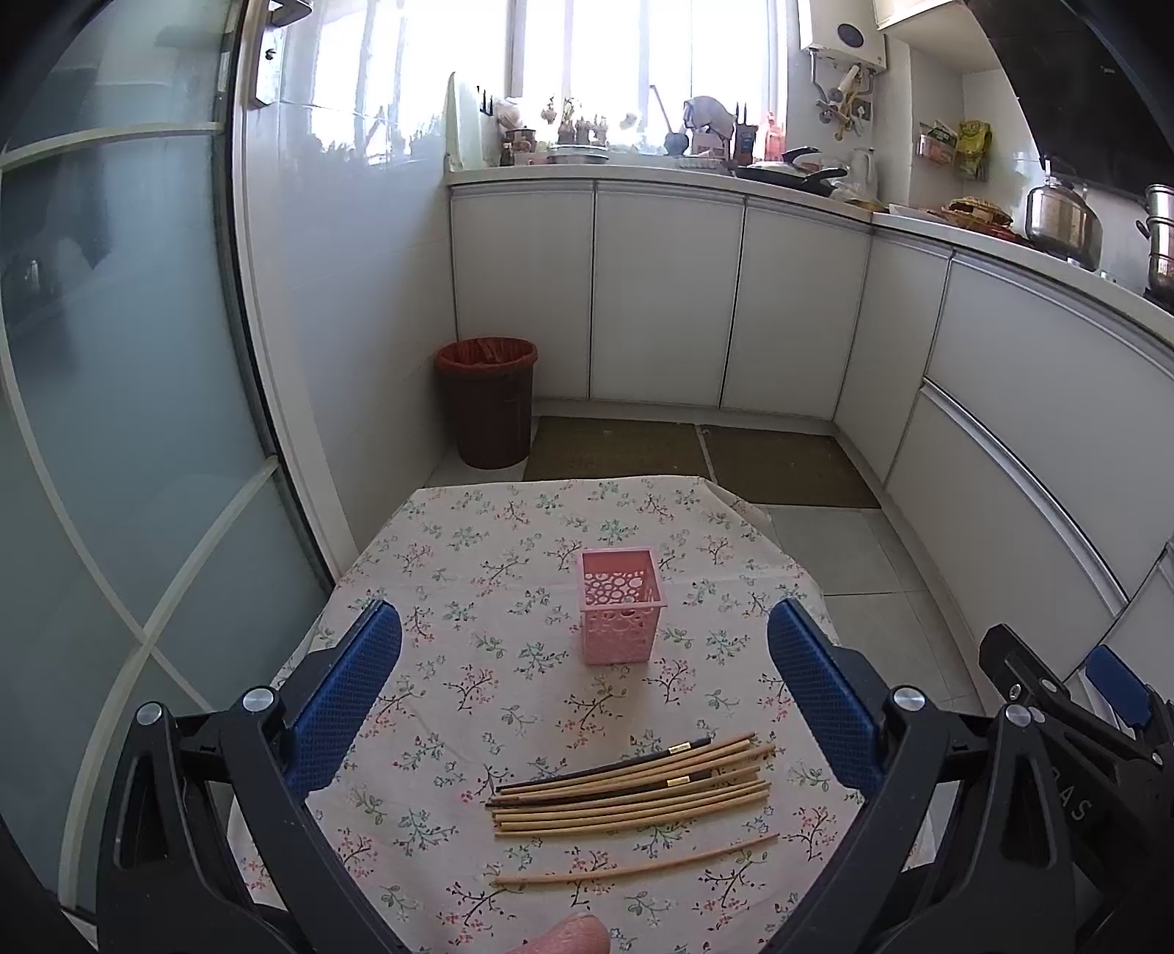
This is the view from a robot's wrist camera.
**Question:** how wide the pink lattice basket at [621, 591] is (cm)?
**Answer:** Around 7.4 centimetres.

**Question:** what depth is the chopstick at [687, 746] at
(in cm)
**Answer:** Around 36.4 centimetres.

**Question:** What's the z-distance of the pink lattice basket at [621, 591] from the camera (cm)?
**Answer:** Around 44.9 centimetres.

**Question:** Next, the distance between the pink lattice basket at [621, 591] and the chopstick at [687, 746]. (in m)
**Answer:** Around 0.172 metres.

